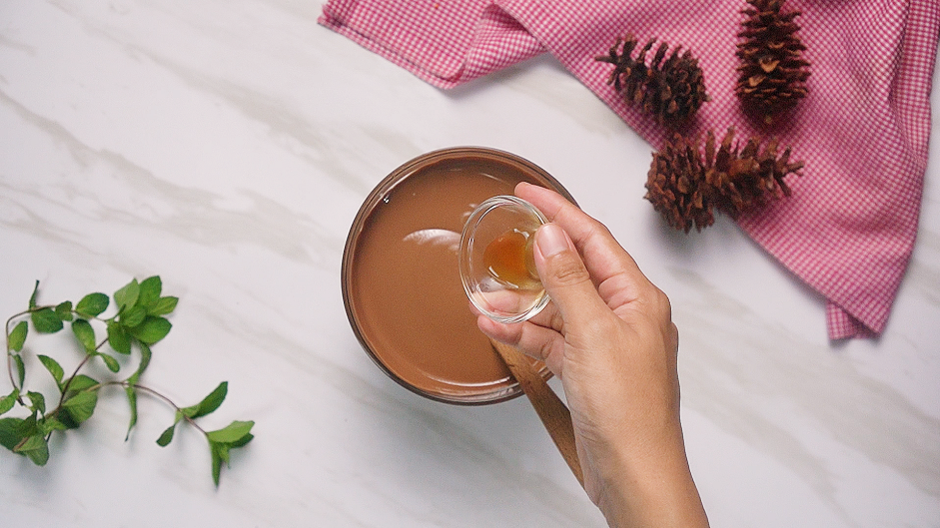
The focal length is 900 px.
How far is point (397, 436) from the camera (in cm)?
61.1
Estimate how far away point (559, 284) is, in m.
0.475
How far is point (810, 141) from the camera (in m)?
0.601
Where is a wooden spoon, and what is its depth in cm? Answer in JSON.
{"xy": [543, 404], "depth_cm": 54.6}
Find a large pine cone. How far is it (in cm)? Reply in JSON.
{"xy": [715, 179], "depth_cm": 57.1}
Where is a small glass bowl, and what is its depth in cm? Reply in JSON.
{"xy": [502, 260], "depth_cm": 53.8}
